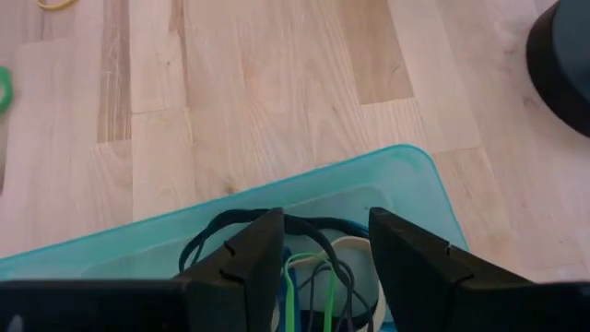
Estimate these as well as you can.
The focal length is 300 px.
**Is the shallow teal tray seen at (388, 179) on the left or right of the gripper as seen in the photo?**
Right.

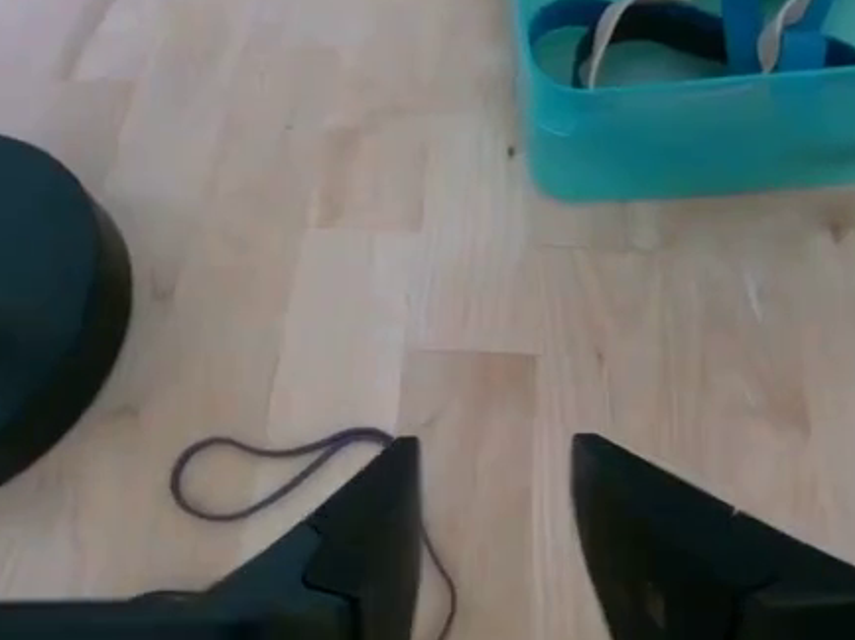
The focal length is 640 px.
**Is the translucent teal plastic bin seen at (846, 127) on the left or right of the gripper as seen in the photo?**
Right.

